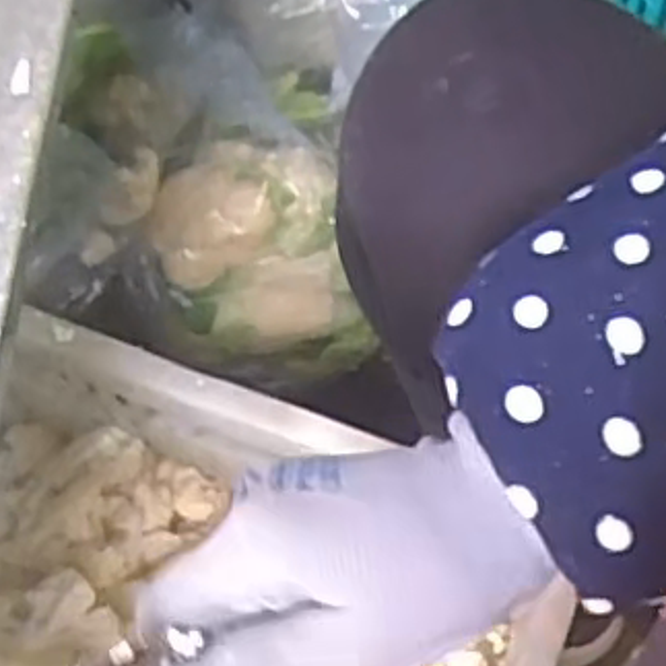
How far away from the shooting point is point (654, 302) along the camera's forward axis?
11.48 inches

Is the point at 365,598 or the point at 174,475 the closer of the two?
the point at 365,598

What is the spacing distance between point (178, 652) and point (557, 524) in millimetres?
104

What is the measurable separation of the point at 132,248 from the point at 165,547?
0.688 feet

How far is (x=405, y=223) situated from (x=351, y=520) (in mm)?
127

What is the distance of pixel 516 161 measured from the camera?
0.36 metres

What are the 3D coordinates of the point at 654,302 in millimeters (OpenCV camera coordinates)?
(81, -8, 292)

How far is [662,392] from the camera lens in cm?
28.5

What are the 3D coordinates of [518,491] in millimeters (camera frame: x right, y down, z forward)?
(46, 40, 289)

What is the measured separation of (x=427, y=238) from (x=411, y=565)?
0.14 meters

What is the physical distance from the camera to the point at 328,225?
735 millimetres

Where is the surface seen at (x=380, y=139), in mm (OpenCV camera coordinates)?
(16, -64, 386)

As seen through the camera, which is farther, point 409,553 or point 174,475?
point 174,475

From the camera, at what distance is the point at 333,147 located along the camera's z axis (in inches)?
29.46

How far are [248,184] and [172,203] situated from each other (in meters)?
0.05

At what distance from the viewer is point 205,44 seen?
0.73 m

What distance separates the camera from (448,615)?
0.30 meters

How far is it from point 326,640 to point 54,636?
9.94 inches

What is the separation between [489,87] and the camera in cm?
36.1

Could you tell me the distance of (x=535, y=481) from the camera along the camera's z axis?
0.942 feet
